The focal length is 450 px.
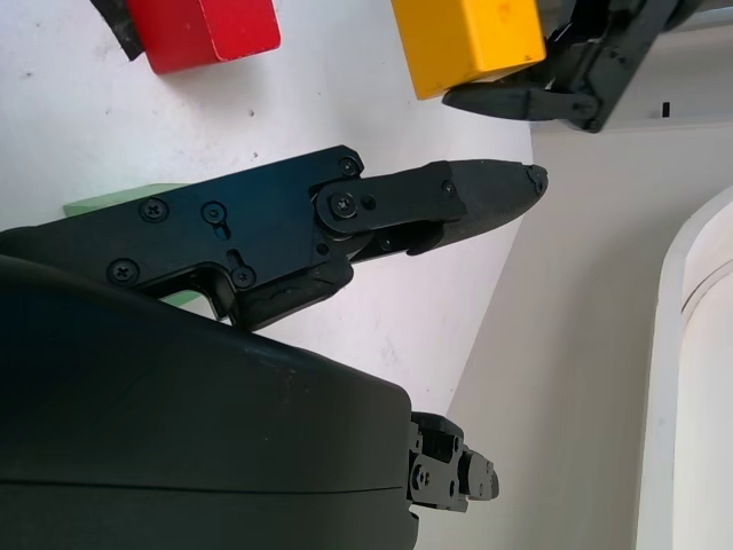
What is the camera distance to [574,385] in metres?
0.947

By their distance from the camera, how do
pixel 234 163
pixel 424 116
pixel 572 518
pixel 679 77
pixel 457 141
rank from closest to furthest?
pixel 234 163 < pixel 424 116 < pixel 457 141 < pixel 572 518 < pixel 679 77

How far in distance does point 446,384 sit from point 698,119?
1.573 m

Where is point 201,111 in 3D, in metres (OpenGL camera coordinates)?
(-0.101, 0.095, -0.258)

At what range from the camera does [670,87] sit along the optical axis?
6.038ft

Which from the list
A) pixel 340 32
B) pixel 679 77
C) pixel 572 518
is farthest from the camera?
pixel 679 77

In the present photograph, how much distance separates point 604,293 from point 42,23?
1179 millimetres

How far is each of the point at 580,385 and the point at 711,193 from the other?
2.638 feet

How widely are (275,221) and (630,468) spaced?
922 mm

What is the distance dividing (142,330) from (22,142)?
18.7cm

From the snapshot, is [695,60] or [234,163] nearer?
[234,163]

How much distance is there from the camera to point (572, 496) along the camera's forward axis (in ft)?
2.571

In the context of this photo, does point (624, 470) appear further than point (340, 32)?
Yes

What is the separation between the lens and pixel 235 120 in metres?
0.279

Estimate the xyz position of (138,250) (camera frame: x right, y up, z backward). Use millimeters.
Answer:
(-38, 4, -72)

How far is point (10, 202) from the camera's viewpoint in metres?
0.186

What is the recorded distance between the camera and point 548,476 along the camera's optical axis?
32.37 inches

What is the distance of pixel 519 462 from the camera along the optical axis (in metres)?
0.856

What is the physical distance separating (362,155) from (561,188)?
1.282 metres

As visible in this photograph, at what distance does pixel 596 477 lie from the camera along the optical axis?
0.798m

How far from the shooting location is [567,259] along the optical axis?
48.81 inches

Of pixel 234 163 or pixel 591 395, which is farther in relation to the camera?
pixel 591 395

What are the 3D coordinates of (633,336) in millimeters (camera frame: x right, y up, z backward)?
(577, -134, -1000)
